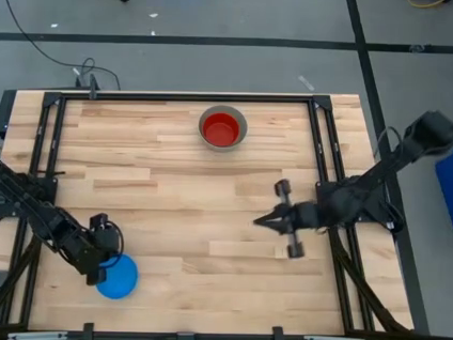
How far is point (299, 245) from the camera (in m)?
0.757
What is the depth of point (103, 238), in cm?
83.7
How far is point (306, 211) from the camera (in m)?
0.736
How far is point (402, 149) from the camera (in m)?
0.736
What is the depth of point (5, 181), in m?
0.692
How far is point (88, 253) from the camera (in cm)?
74.2
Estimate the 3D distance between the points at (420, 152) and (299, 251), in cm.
33.2
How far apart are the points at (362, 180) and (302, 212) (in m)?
0.183
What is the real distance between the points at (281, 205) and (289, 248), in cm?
10.8
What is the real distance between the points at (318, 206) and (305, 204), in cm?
8.1
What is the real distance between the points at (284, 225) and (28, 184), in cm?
65.4
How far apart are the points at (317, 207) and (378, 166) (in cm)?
16.4
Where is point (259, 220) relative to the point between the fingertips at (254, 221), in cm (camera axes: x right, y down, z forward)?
0.9, -0.3, -0.3
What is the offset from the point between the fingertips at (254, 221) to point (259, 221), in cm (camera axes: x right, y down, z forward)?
0.9, -0.1, -0.6
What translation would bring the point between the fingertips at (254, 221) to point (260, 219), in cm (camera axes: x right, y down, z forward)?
1.1, -0.6, -0.5
